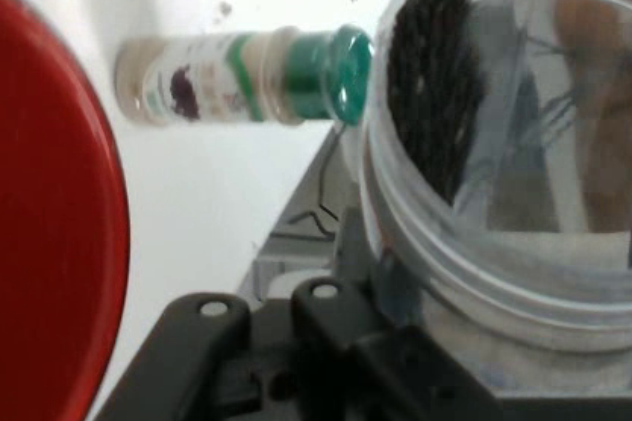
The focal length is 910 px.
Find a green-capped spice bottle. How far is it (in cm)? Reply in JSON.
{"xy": [285, 74], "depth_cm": 33.5}
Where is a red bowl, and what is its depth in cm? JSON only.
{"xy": [9, 114], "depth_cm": 27.3}
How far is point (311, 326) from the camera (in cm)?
13.6
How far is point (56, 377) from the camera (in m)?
0.273
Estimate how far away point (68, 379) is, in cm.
27.3
